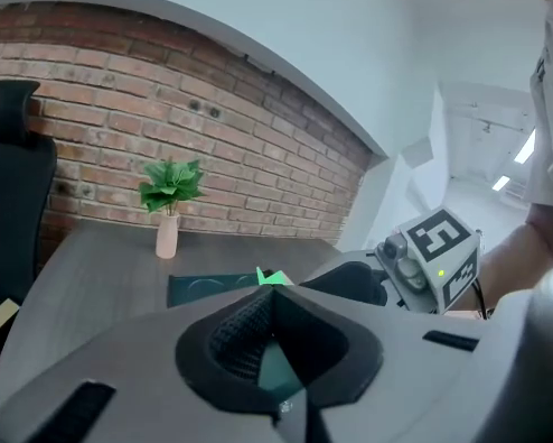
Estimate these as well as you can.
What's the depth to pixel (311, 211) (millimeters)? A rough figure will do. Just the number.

961

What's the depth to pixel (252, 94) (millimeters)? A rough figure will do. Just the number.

513

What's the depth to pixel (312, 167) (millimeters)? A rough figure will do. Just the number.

827

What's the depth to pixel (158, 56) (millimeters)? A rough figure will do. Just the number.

298

